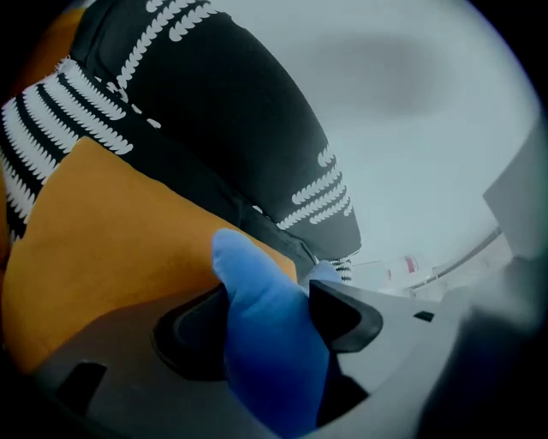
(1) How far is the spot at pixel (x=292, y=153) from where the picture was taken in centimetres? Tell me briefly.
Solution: 29.4 cm or so.
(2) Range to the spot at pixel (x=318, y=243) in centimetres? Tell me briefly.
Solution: Close to 58.6 cm.
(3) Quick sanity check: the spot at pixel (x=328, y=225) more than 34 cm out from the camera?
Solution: yes
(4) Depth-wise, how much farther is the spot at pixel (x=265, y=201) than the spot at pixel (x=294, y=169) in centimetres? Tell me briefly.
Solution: 6.6 cm more distance.
